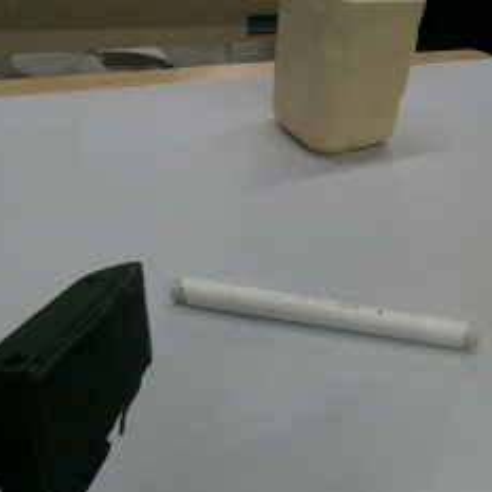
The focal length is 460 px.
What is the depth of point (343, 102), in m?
0.32
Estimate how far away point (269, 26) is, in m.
1.54
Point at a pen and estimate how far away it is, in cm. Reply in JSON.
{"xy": [324, 311], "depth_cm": 21.6}
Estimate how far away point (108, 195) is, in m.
0.28
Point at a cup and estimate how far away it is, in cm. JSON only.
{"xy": [343, 68], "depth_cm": 30.1}
